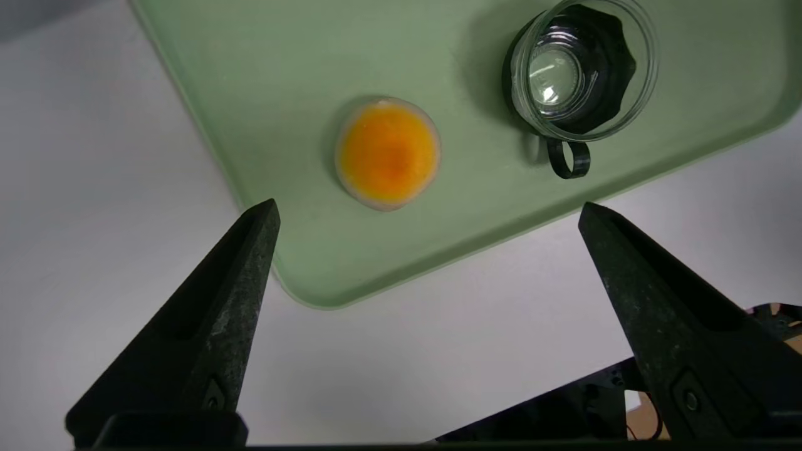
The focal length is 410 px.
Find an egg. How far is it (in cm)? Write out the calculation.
Pixel: (388, 148)
Edge pixels: (354, 196), (421, 110)
Size in the image = sqrt((421 - 354)^2 + (196 - 110)^2) = 109 px
Real size: about 6.5 cm
Distance from the camera = focal length * real size / size in the image = 410 * 6.5 / 109 = 24.4 cm
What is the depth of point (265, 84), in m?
0.245
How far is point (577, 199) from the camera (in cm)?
28.2
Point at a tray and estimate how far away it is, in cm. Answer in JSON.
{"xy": [277, 61], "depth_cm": 24.3}
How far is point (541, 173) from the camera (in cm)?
27.5
